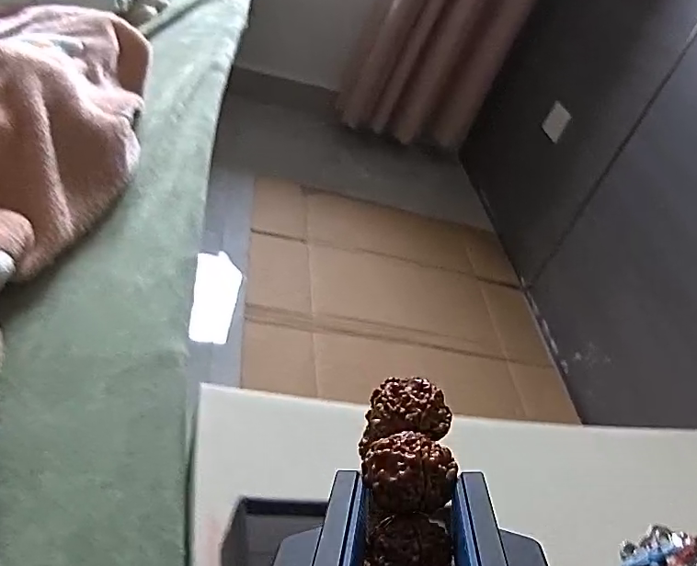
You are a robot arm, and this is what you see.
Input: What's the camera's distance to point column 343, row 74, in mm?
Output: About 1698 millimeters.
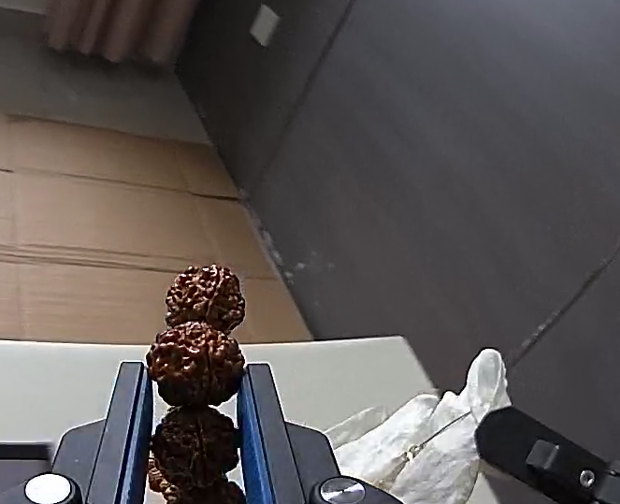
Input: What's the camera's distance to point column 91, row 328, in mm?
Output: About 892 millimeters.
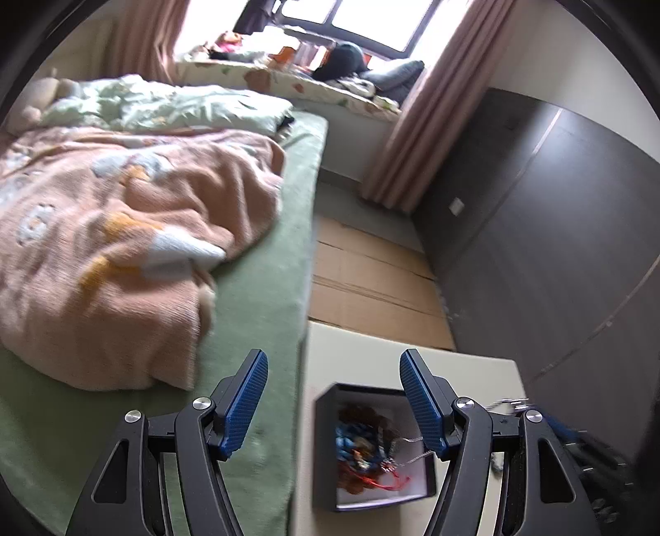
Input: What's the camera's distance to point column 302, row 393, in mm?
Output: About 252 millimeters.
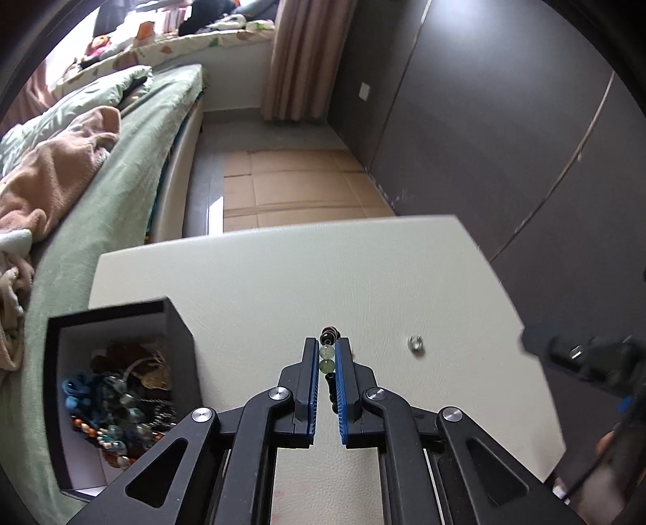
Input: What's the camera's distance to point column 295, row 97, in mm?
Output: About 1163 millimeters.
